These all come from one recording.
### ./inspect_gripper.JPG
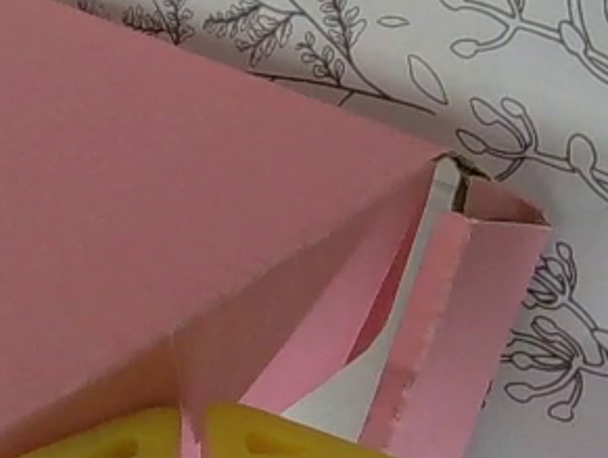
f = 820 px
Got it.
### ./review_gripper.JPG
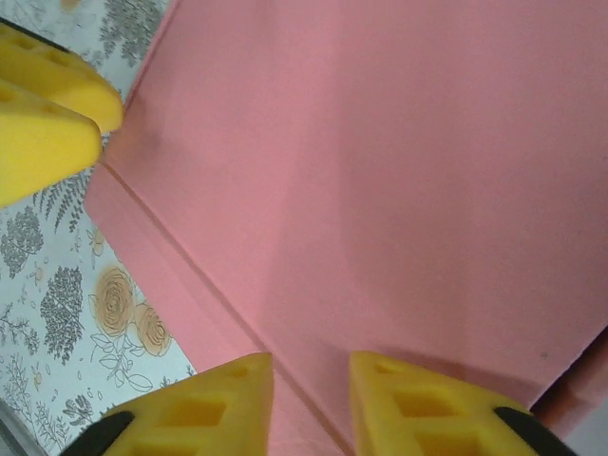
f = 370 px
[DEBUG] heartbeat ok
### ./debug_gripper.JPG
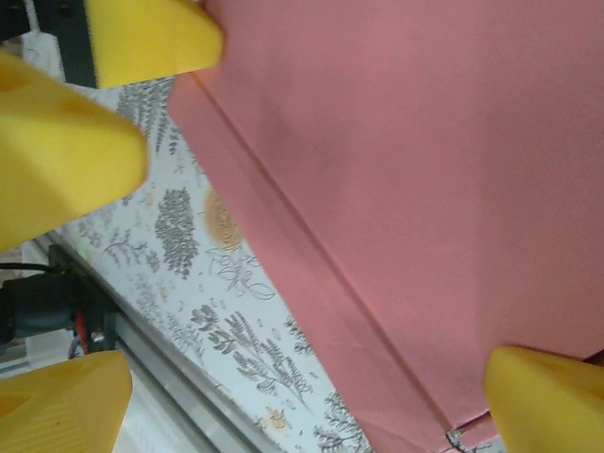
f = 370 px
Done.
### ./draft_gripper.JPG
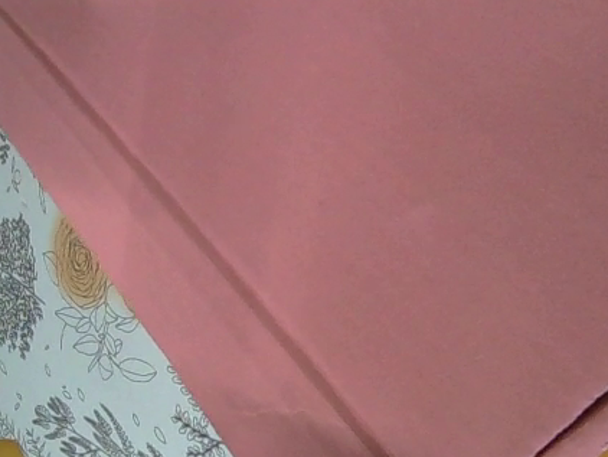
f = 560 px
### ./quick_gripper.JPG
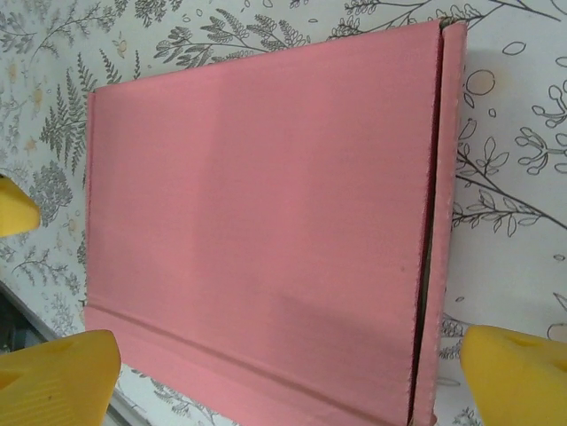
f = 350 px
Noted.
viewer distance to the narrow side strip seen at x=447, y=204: 10.5 cm
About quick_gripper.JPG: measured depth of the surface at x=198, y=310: 16.1 cm
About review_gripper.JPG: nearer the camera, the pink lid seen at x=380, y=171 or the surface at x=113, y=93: the pink lid seen at x=380, y=171
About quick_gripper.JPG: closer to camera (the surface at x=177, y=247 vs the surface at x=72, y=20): the surface at x=177, y=247
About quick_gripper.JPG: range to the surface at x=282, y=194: 13.4 cm
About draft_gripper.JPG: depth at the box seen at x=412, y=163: 9.5 cm
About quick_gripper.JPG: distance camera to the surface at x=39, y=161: 30.1 cm
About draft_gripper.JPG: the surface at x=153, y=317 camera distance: 13.2 cm
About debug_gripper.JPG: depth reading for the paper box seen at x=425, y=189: 10.1 cm
